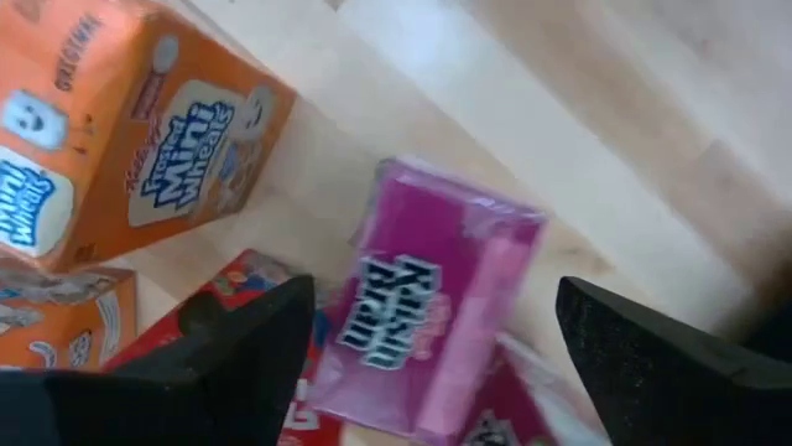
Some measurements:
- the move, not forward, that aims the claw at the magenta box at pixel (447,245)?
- right by 0.2 cm, up by 1.5 cm
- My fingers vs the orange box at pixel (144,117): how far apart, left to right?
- left by 7.6 cm
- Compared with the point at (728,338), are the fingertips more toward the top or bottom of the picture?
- top
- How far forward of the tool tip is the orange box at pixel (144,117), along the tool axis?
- 0.9 cm
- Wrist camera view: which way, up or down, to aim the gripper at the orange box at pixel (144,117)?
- up
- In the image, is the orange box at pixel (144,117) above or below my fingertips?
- above
